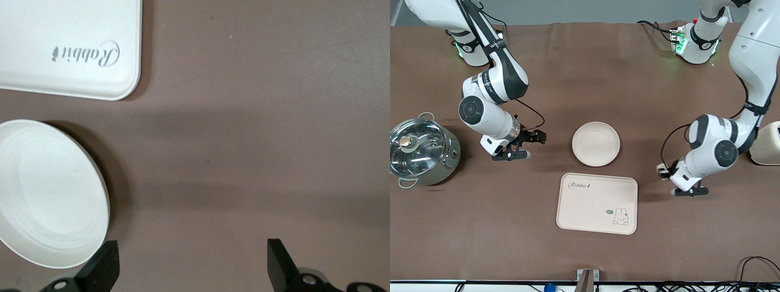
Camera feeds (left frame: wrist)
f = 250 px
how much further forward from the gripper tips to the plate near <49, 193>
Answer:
0.170 m from the fingertips.
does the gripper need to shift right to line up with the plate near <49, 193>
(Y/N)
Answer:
N
